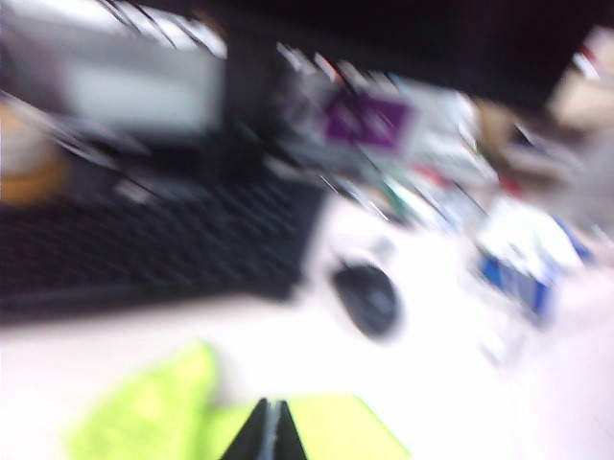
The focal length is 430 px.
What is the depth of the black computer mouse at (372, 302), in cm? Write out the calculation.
Physical span ≈ 7.9 cm
Edges: (353, 265), (387, 331)
Span in the image = √((387 − 353)² + (331 − 265)²) = 74 px
Distance = focal length × physical span / span in the image = 430 × 7.9 / 74 = 45.9 cm
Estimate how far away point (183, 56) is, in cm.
52.1
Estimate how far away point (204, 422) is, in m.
0.36
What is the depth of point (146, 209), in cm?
47.1
